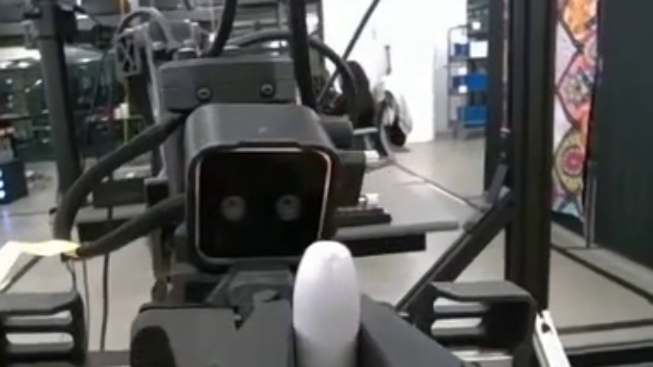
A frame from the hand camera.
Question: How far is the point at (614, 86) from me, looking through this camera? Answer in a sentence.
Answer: I'd say 11.2 feet.

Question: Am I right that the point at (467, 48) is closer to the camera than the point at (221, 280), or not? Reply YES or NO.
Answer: NO.

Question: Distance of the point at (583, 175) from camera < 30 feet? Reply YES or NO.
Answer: YES.

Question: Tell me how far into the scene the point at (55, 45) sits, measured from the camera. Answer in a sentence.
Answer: That's 3.3 feet.

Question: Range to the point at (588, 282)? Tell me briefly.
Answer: Somewhere near 10.4 feet.

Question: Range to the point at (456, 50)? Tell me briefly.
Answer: 18.0 feet or so.

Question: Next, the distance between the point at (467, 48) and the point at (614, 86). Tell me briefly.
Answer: Roughly 7.2 feet in a straight line.

